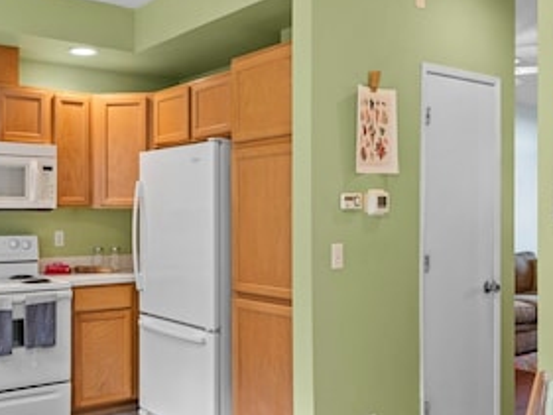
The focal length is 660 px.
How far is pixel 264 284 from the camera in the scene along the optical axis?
11.0 ft

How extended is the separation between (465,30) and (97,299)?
8.72 ft

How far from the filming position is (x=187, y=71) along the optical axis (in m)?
4.90

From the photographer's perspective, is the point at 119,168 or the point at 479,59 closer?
the point at 479,59

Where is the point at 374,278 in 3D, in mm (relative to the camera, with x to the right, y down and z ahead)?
(446, 331, 3148)

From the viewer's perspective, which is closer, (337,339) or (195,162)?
(337,339)

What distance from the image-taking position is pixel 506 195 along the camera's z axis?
3.88 m

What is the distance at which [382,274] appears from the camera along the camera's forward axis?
125 inches

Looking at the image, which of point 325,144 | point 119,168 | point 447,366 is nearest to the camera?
point 325,144

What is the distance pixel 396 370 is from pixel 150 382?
159 cm

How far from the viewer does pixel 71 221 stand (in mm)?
4633

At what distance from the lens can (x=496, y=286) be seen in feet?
12.5

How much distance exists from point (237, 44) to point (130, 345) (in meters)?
2.05

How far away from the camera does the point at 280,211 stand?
10.7ft

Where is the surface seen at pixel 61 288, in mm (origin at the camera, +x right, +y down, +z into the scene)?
(-1303, 490, 3846)

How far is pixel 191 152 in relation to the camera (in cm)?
367

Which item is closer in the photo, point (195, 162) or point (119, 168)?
point (195, 162)

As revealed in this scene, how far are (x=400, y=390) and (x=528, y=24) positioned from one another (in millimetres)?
3151

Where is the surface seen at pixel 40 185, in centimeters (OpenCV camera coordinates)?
(-151, -14, 402)

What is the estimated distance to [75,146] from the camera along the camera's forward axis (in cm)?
436

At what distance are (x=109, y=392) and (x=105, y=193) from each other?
133 cm

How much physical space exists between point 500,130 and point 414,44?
843 mm

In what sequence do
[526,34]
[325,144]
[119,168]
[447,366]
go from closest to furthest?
[325,144] → [447,366] → [119,168] → [526,34]
